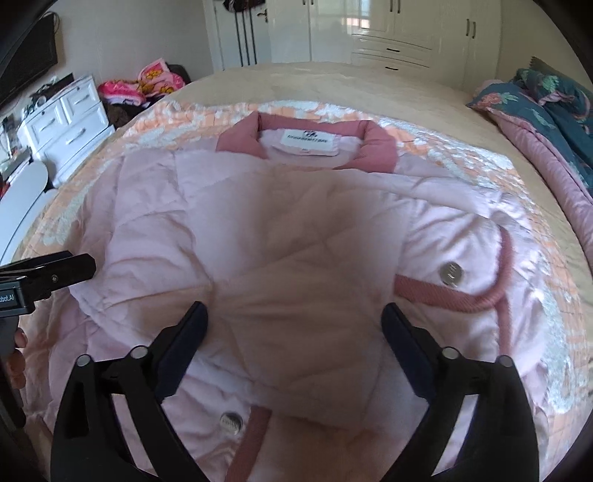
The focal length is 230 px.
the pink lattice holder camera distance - Not in frame.
pixel of the darker pink collar - <377, 148>
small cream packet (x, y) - No small cream packet in this image.
snap button in frame - Yes.
point <115, 323> depth estimate - 10 cm.
